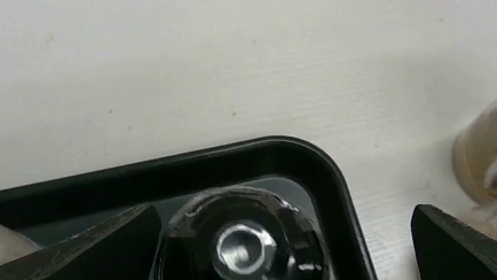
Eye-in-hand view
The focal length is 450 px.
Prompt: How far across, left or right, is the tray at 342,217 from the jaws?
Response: Right: 3.0cm.

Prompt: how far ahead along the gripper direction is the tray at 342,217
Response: Roughly 5.4cm.

